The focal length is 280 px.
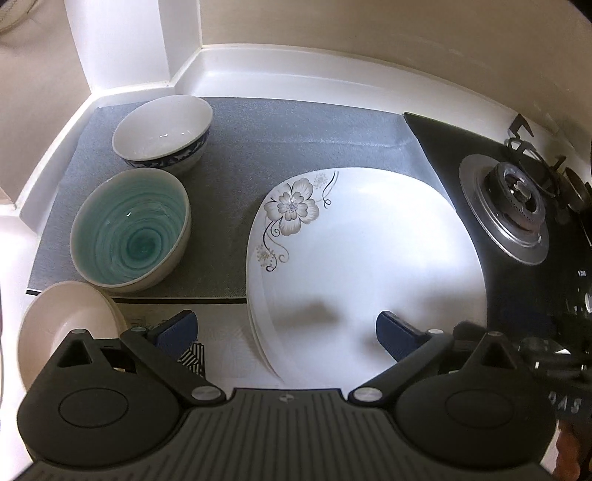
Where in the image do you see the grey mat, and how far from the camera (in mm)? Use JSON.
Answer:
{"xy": [296, 141], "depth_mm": 332}

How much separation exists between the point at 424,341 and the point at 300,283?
0.135 m

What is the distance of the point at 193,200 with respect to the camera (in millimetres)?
277

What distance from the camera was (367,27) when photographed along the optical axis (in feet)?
1.139

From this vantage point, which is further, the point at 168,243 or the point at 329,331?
the point at 168,243

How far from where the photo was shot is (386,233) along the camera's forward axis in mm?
259

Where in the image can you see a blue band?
[168,161]

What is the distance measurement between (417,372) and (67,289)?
242 millimetres

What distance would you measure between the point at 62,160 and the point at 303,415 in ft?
1.359

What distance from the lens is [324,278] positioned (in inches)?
9.00

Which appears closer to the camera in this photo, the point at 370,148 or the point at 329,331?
the point at 329,331

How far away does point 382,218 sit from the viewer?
262mm

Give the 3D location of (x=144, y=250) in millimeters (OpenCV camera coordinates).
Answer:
(-146, 3, 243)

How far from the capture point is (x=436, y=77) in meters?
0.409

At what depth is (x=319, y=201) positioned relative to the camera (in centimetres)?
25.2

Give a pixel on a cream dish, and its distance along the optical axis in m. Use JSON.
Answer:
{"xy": [63, 322], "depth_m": 0.180}

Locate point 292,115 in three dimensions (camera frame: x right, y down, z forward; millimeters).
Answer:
(0, -184, 355)

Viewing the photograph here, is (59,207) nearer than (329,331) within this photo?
No

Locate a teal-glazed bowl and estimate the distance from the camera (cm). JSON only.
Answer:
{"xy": [130, 229], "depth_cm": 24.7}

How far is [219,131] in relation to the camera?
0.327 metres

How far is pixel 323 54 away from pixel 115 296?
0.475 metres
